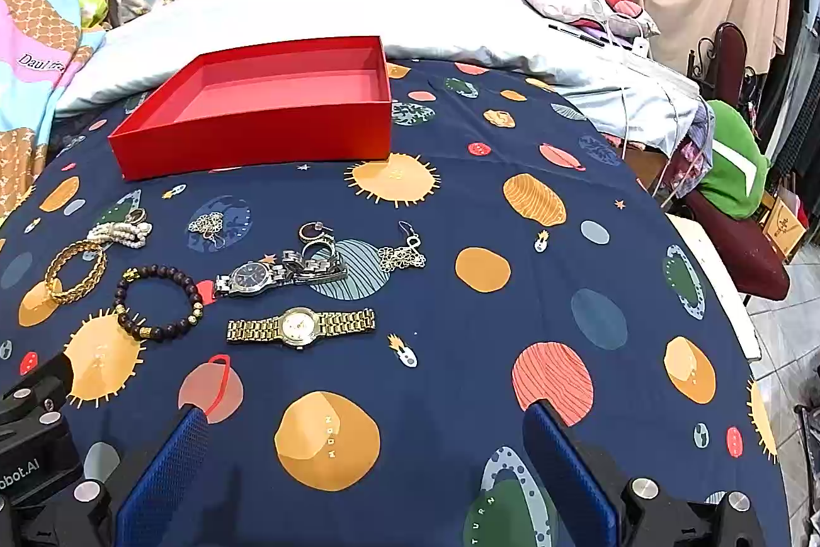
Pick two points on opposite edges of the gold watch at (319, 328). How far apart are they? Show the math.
Physical span ≈ 7.8 cm
Endpoints: (227, 328), (374, 328)
Apparent span = 374 - 227 = 147 px
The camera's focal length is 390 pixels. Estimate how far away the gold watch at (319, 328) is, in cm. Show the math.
Distance from the camera = focal length * physical span / apparent span = 390 * 7.8 / 147 = 20.7 cm
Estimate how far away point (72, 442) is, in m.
0.083
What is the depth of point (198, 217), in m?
0.263
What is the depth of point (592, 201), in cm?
27.3
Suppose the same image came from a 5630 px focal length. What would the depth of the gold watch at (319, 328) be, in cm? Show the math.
Distance from the camera = focal length * physical span / apparent span = 5630 * 7.8 / 147 = 298.7 cm
